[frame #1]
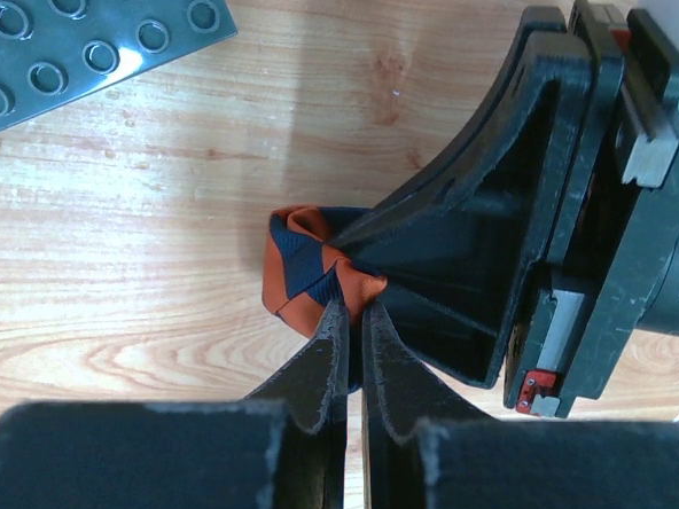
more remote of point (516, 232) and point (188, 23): point (188, 23)
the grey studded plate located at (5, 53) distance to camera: 14.1 centimetres
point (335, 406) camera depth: 7.7 centimetres
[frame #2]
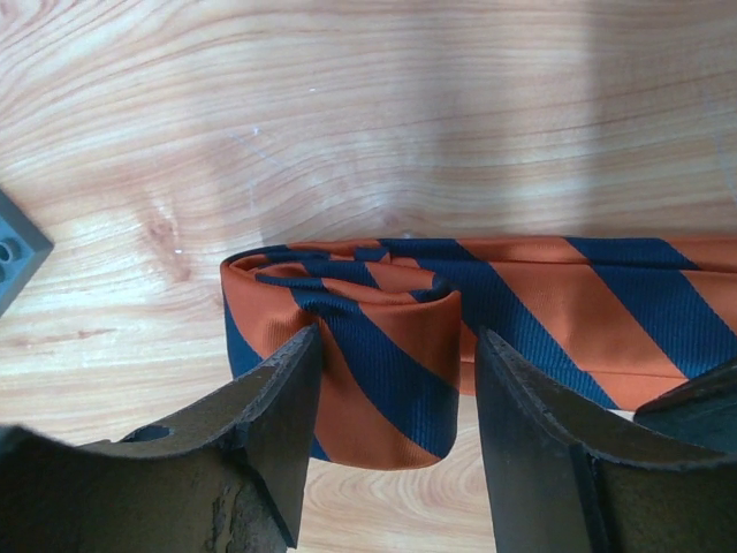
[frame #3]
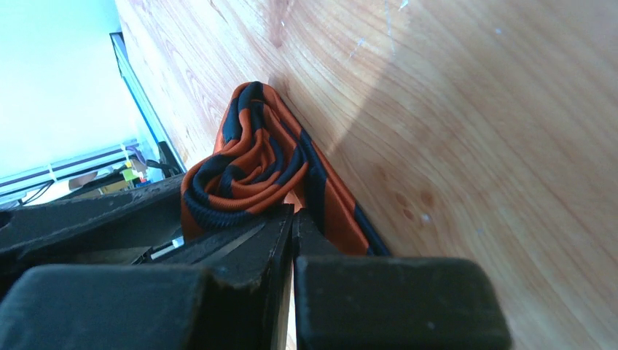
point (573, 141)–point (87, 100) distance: 69.2 centimetres
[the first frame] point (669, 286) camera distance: 11.0 centimetres
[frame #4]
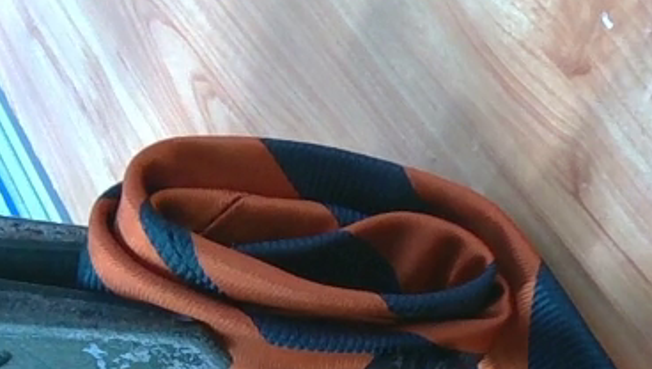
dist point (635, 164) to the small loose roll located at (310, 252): 5.7 centimetres
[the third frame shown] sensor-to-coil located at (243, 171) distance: 12.5 centimetres
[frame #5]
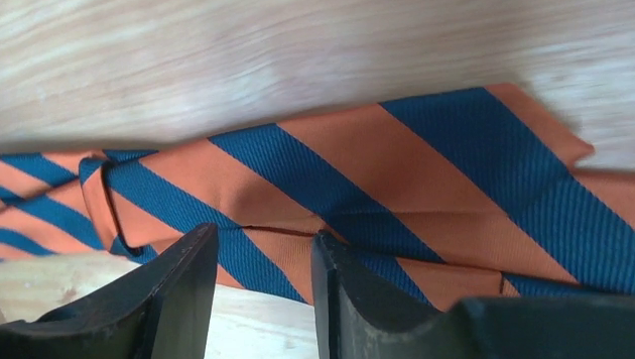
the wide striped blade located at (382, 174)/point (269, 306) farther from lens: point (269, 306)
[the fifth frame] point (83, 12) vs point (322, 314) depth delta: 4.3 centimetres
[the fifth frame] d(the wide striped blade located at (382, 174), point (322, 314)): 4.5 centimetres
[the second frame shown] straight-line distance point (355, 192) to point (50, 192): 12.9 centimetres
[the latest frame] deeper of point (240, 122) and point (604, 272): point (240, 122)
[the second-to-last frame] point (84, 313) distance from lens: 13.2 centimetres
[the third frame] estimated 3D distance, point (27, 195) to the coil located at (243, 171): 73.9 centimetres
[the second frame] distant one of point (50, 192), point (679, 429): point (50, 192)
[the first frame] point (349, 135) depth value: 18.5 centimetres
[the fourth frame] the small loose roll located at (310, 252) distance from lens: 13.5 centimetres
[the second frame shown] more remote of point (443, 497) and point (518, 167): point (443, 497)
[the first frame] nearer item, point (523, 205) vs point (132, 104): point (523, 205)
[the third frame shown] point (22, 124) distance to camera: 53.6 centimetres
